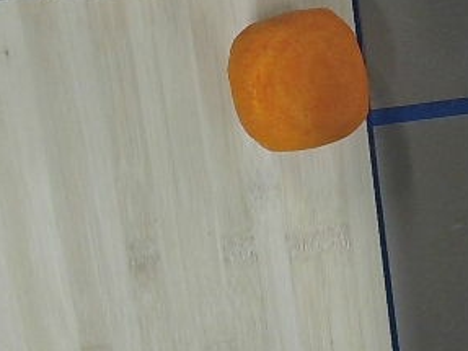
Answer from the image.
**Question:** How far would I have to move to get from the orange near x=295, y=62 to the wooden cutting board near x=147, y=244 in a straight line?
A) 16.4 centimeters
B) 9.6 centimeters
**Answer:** A

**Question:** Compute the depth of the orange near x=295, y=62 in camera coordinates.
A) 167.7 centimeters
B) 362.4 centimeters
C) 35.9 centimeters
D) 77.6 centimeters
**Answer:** C

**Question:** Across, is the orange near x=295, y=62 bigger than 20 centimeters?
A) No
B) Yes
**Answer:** A

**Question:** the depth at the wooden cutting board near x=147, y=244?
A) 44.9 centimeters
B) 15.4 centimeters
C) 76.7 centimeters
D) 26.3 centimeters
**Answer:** A

